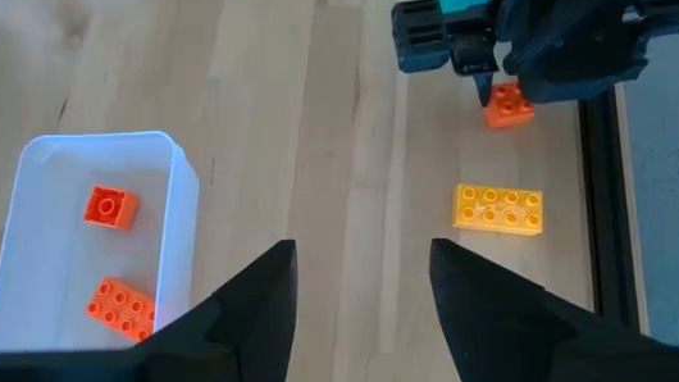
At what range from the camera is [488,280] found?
0.082 m

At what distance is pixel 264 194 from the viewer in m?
0.365

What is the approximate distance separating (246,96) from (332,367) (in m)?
0.250

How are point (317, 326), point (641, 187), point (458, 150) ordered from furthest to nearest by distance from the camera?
1. point (641, 187)
2. point (458, 150)
3. point (317, 326)

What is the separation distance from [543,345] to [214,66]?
402 mm

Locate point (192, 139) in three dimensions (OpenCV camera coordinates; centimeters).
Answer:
(-13.6, -4.8, 38.5)

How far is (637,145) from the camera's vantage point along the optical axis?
3.765 feet

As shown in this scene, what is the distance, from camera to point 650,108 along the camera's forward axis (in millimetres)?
1173

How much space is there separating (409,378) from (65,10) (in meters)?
0.497

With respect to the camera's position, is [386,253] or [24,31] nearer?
[386,253]

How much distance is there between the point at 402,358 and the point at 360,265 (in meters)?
0.077

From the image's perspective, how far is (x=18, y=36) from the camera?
434 millimetres

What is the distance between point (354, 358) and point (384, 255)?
8.3 centimetres

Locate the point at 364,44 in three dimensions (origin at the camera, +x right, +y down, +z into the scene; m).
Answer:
(0.024, -0.139, 0.399)

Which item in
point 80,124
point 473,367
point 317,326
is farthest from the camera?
point 80,124

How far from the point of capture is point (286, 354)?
3.56 inches

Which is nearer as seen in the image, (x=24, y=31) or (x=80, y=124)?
(x=80, y=124)

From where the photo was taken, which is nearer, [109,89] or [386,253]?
[386,253]

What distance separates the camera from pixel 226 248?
354 mm

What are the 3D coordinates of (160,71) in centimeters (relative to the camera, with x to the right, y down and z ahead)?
(-17.7, -11.8, 40.8)

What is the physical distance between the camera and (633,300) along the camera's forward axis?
304 millimetres

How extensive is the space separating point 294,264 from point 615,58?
22.5cm

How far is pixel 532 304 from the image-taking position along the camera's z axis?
0.071 m
